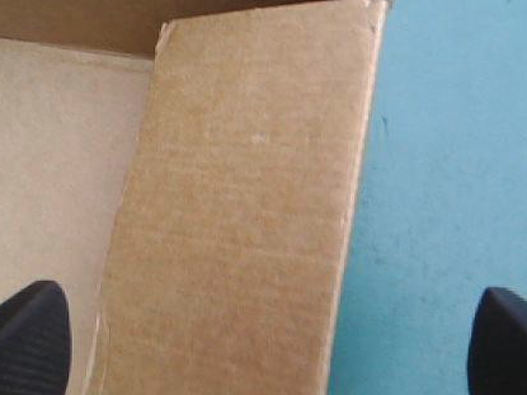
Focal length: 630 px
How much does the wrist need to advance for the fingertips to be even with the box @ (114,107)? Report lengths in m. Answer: 0.200 m
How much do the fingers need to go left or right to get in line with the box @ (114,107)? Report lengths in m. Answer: left 0.076 m
